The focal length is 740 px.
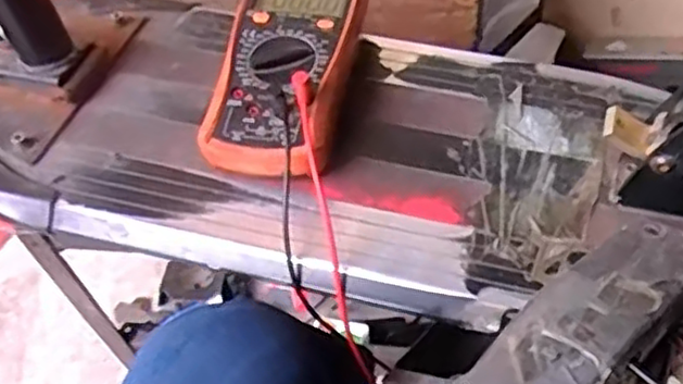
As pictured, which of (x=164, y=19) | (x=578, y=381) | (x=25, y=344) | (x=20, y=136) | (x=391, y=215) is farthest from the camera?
(x=25, y=344)

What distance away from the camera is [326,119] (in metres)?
0.496

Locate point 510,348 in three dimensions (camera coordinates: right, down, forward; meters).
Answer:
(0.095, 0.088, 0.405)

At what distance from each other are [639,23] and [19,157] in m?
0.805

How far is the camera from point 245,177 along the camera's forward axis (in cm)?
50.5

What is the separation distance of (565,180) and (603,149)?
0.127 ft

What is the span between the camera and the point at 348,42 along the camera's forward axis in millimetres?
526

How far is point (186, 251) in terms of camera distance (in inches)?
18.82

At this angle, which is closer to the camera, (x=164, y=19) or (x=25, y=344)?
(x=164, y=19)

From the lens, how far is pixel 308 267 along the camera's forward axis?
0.469 metres

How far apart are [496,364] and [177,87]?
32.6 cm

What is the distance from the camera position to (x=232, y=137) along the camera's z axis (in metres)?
0.483

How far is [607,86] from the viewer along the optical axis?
531mm

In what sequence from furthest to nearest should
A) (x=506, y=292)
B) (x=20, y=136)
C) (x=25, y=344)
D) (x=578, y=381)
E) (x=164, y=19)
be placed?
(x=25, y=344) → (x=164, y=19) → (x=20, y=136) → (x=506, y=292) → (x=578, y=381)

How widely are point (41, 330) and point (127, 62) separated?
517 mm

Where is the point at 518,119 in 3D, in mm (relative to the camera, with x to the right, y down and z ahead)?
(126, -52, 516)

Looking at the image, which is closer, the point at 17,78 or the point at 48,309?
the point at 17,78

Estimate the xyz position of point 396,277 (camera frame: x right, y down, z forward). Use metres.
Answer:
(0.034, 0.052, 0.445)

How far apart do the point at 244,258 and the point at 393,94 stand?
0.168 m

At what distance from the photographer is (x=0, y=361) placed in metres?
0.971

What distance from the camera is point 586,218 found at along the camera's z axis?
45.8 centimetres

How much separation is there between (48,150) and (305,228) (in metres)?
0.192

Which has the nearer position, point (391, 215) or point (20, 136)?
point (391, 215)
